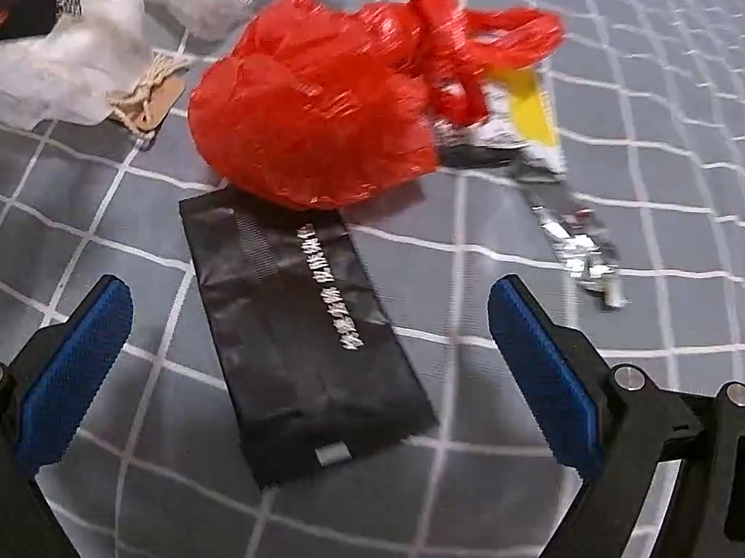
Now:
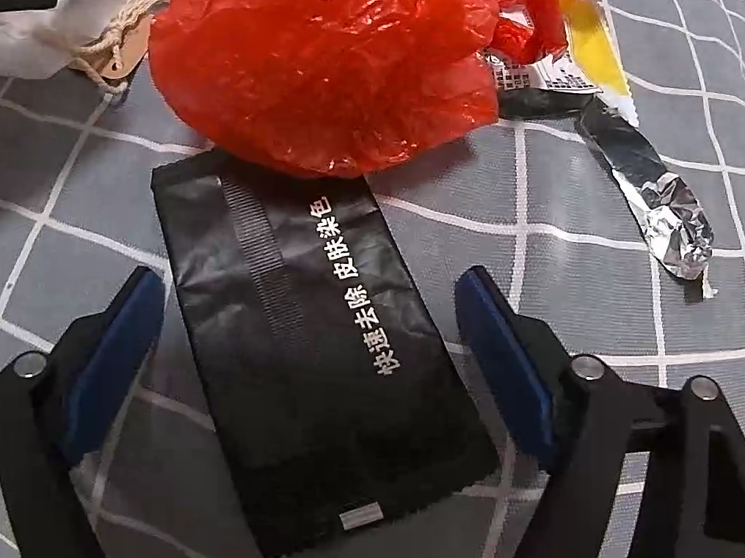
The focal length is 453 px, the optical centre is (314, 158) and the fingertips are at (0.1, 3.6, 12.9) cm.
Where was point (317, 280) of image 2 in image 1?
[302, 282]
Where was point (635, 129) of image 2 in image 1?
[558, 175]
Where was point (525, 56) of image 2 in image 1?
[462, 121]
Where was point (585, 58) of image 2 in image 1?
[519, 118]
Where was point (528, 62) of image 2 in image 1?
[466, 125]
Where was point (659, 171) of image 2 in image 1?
[576, 208]
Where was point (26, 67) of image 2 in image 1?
[74, 113]
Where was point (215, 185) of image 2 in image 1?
[228, 213]
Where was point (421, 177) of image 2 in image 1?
[381, 209]
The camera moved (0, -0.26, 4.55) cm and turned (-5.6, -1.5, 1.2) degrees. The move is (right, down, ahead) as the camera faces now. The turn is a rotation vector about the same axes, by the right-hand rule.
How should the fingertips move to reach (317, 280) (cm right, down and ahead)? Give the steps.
In image 1: (302, 282)
Lens distortion: small
With the camera's turn undone = (302, 282) rotated by (5.6, 1.5, -1.2) degrees = (316, 236)
Disparity in y = 236 - 280 = -44 px
Pixels from centre = 236 - 158 = 78 px
Depth = (focal length × move down - pixels from centre × move ahead) / disparity = (453 × (-0.26) - 78 × 4.55) / (-44) = (-117.78 - 354.9) / (-44) = -472.68 / (-44) = 10.7 cm
Right of the camera = (x - centre x) × depth / focal length = (317 - 314) × 10.7 / 453 = 0.1 cm
Down from the camera = (y - centre y) × depth / focal length = (280 - 158) × 10.7 / 453 = 2.9 cm
Offset = (right, down, depth) - fingertips = (0.1, 2.9, 10.7) - (0.1, 3.6, 12.9) = (0.0, -0.7, -2.2) cm
Between the fingers? maybe
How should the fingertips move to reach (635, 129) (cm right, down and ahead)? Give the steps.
In image 1: (558, 175)
Lens distortion: too large to triangulate
Estimated depth ≈ 12.2 cm
Right of the camera ≈ 10.6 cm
Down from the camera ≈ -1.0 cm
Offset = (right, down, depth) - fingertips = (10.6, -1.0, 12.2) - (0.1, 3.6, 12.9) = (10.5, -4.6, -0.7) cm
Between the fingers? no
